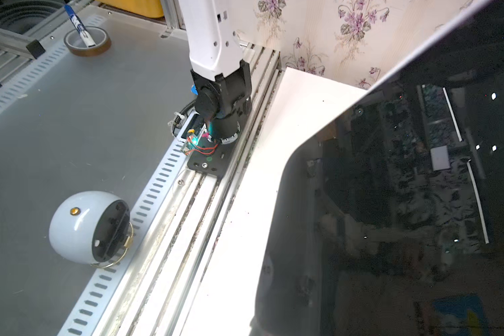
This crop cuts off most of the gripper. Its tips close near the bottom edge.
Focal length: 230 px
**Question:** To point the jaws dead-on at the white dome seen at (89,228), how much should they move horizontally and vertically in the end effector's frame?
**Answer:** left: 0.223 m, down: 0.066 m

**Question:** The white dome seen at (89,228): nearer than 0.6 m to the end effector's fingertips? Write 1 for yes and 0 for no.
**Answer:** 1

